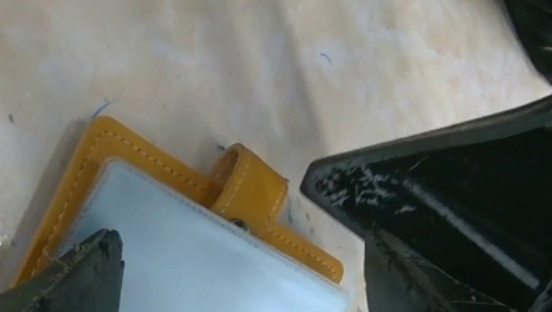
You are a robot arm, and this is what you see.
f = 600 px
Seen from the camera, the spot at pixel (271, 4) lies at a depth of 9 inches.
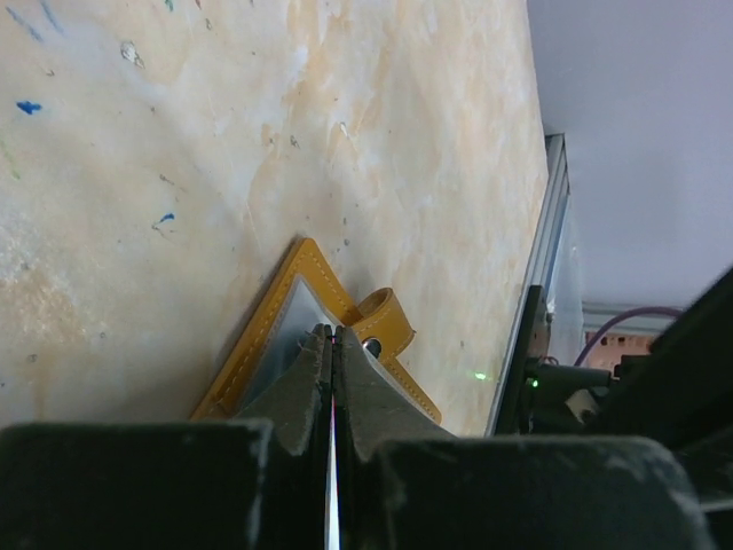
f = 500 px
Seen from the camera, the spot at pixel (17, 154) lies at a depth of 3 inches.
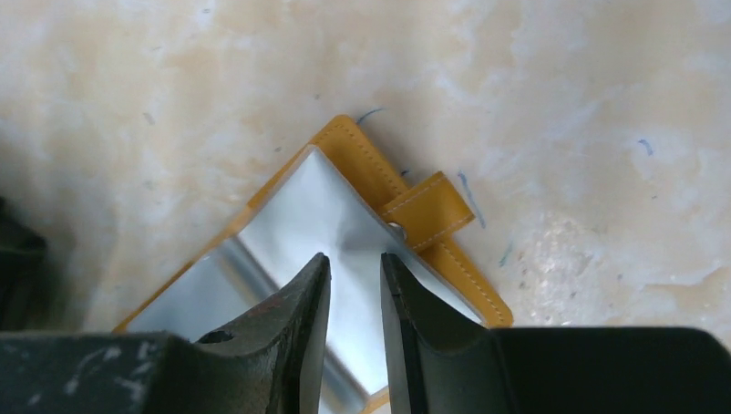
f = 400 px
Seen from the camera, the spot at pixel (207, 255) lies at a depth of 7 inches.
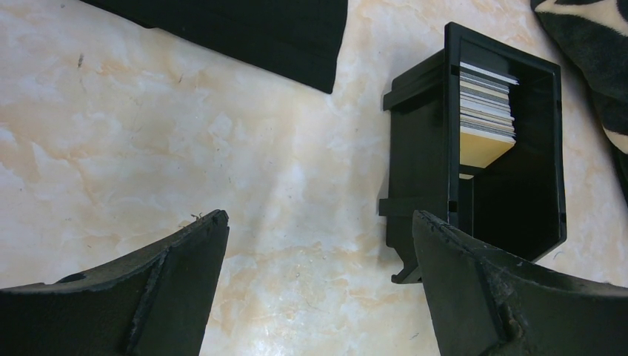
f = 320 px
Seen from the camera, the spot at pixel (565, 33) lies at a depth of 14 inches.
